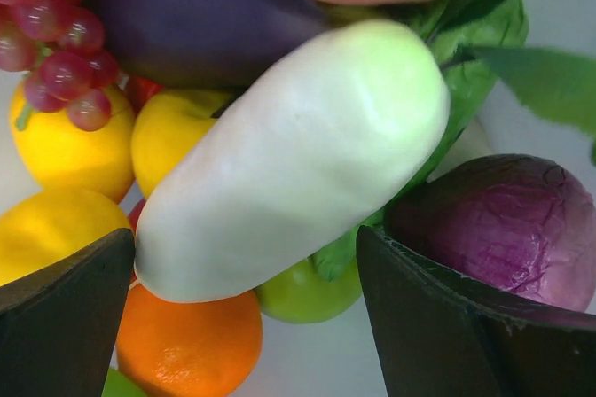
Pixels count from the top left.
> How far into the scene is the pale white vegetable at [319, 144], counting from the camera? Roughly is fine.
About 10 centimetres.
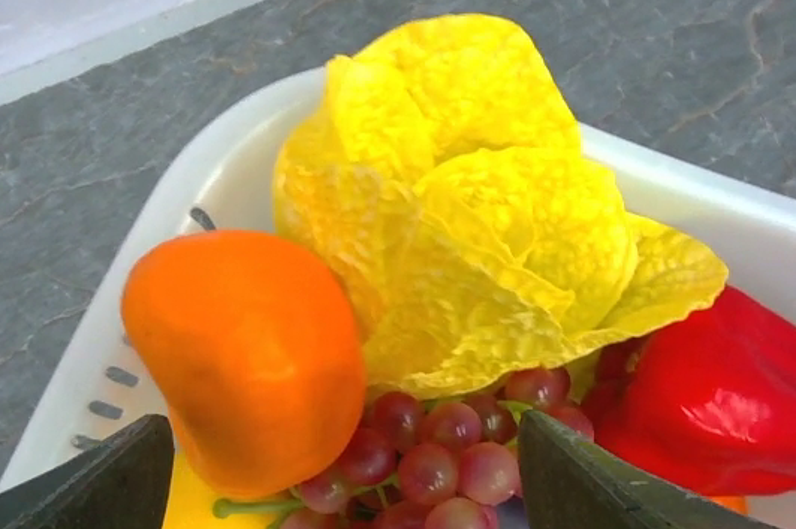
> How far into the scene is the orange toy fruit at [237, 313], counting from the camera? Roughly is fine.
About 16 centimetres.
